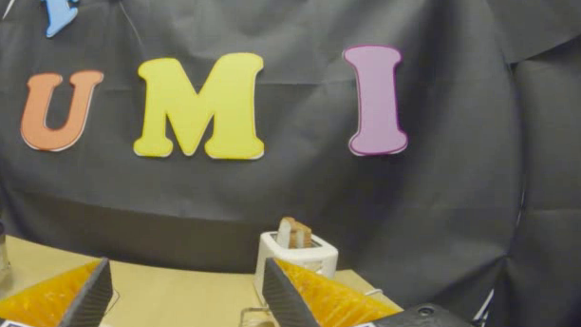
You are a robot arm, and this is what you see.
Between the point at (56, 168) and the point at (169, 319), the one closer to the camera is the point at (169, 319).
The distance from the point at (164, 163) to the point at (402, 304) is 79.3cm.
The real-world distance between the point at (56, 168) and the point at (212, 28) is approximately 69.5cm.
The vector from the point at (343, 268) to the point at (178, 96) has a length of 70.1cm.
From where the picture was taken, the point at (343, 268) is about 81.7cm away.
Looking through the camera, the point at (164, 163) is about 77.8cm away.
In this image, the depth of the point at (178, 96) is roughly 79.0cm.
